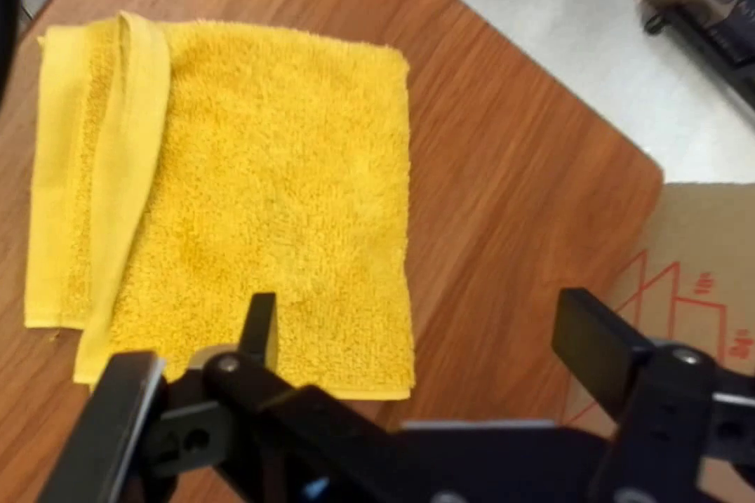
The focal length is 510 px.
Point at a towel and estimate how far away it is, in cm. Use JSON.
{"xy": [280, 187], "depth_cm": 25.1}
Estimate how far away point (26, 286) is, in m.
0.225
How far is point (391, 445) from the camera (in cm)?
8.1
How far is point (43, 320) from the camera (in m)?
0.220
